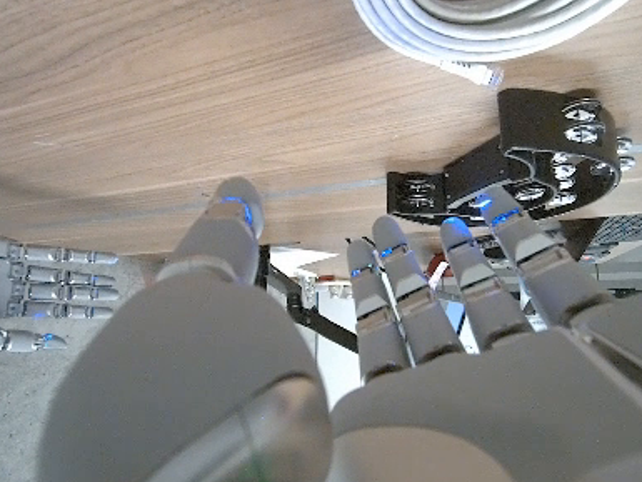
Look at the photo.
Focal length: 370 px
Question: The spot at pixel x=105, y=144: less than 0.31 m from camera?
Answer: No

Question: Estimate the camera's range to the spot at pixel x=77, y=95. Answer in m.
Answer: 0.322 m

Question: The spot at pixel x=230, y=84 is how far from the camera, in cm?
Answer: 30.0 cm

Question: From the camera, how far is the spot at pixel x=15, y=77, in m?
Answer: 0.305 m

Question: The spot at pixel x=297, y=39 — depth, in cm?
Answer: 25.1 cm

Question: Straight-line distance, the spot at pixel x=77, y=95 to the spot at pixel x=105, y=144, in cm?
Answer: 8.5 cm

